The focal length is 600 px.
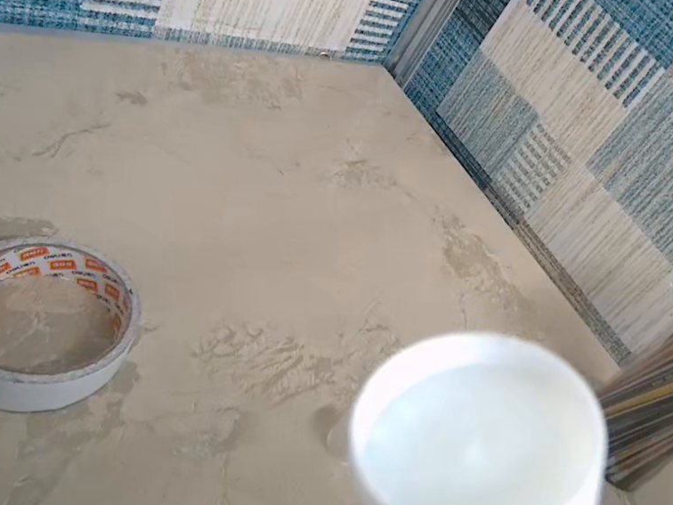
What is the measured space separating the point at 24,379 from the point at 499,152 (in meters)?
0.600

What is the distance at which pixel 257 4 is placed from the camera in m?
0.669

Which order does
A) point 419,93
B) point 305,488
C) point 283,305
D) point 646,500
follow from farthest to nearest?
point 419,93, point 646,500, point 283,305, point 305,488

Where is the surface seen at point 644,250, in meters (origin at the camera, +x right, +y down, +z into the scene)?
(0.363, -0.001, 0.652)

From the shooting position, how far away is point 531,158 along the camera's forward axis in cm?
74.5

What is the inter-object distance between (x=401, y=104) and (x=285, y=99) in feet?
0.612

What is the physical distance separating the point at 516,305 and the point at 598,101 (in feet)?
0.856

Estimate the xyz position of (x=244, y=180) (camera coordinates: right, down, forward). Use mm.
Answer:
(-73, -60, 538)

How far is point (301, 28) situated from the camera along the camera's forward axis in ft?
2.384

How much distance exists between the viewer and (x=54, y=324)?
39.0 cm

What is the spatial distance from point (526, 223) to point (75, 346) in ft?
1.821

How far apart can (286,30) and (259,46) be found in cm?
3.6

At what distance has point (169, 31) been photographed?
643mm

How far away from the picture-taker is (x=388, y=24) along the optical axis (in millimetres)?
799

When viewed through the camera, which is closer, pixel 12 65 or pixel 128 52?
pixel 12 65

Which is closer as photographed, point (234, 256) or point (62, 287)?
point (62, 287)

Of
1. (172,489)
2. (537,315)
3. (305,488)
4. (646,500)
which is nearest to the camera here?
(172,489)

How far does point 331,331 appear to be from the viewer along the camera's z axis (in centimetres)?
47.8

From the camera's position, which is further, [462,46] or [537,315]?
[462,46]

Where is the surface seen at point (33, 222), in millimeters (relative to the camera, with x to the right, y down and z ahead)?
(-181, -21, 425)

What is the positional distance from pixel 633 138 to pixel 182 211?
489 millimetres

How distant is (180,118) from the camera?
21.68 inches

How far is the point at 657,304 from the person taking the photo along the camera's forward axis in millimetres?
652
